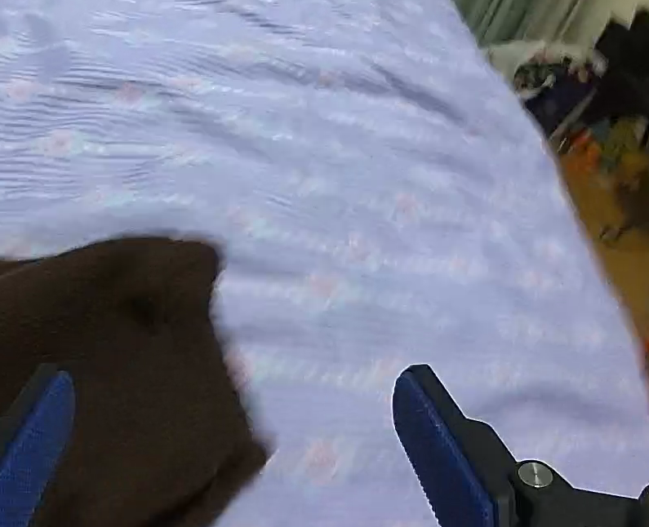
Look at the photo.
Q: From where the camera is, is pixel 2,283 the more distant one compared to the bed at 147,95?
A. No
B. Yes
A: A
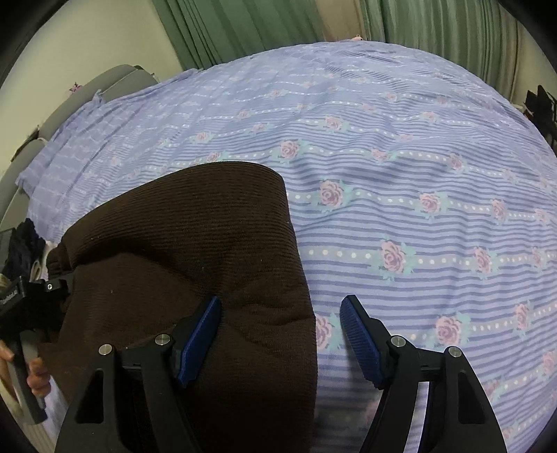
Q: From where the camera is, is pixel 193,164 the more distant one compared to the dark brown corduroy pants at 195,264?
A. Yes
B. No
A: A
